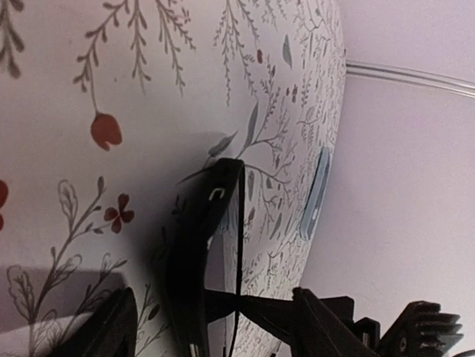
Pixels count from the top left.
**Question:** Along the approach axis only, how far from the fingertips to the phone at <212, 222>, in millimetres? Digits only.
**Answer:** 26

